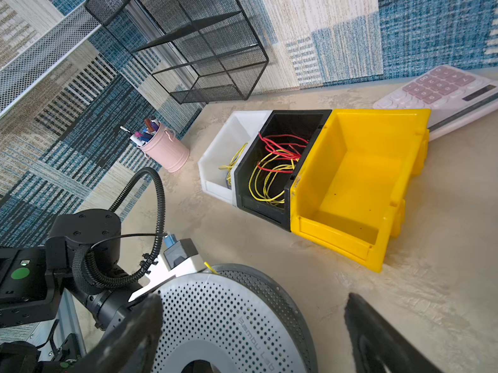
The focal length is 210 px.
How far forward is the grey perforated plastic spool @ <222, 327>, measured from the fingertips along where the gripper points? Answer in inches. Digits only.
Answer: 2.5
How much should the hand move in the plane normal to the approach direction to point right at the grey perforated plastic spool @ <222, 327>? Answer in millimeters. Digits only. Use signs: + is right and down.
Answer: (-28, 115)
